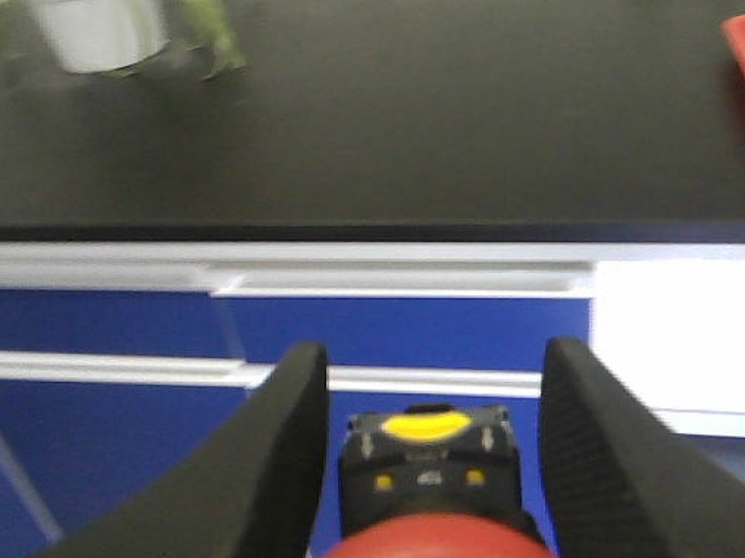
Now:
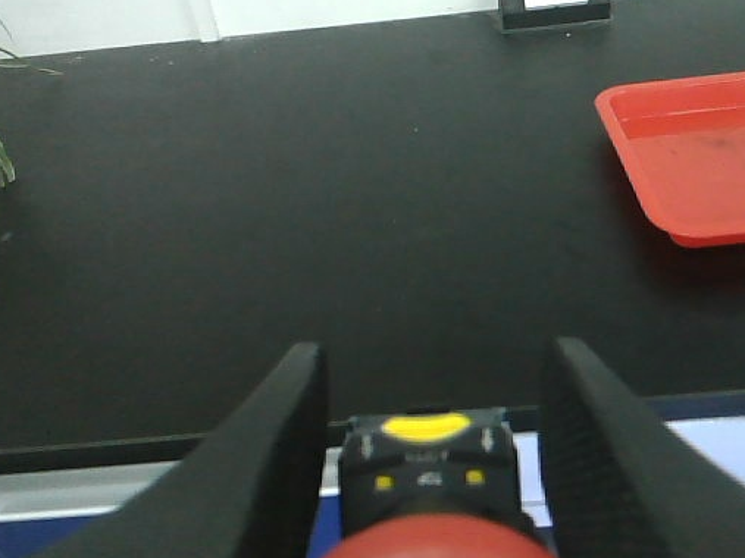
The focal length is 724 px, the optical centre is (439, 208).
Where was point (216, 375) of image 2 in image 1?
[412, 189]
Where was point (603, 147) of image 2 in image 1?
[727, 62]
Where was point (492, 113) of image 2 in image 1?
[631, 36]
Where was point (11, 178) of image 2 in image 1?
[240, 64]
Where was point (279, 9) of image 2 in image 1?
out of view
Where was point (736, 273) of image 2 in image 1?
out of view
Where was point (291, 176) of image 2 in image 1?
[460, 73]
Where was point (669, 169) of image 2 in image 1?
out of view
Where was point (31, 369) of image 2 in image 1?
[278, 177]
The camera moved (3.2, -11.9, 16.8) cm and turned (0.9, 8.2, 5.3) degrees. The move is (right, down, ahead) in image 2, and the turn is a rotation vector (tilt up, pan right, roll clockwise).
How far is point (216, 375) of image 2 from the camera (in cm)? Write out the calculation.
Match in image 1: (412, 189)
Lens distortion: small
Without the rotation = (412, 189) rotated by (-0.9, -8.2, -5.3) degrees = (306, 208)
Parallax in y = 208 − 375 = -167 px
Pixels from centre = 208 − 208 = 0 px
Depth = (focal length × move down − pixels from centre × move ahead) / parallax = (724 × (-11.9) − 0 × 16.8) / (-167) = (-8615.6 − 0) / (-167) = -8615.6 / (-167) = 51.6 cm
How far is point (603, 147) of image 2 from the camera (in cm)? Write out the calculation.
Match in image 1: (727, 62)
Lens distortion: small
Without the rotation = (727, 62) rotated by (-0.9, -8.2, -5.3) degrees = (599, 60)
Parallax in y = 60 − 147 = -87 px
Pixels from centre = 60 − 208 = -148 px
Depth = (focal length × move down − pixels from centre × move ahead) / parallax = (724 × (-11.9) − (-148) × 16.8) / (-87) = (-8615.6 − (-2486.4)) / (-87) = -6129.2 / (-87) = 70.5 cm
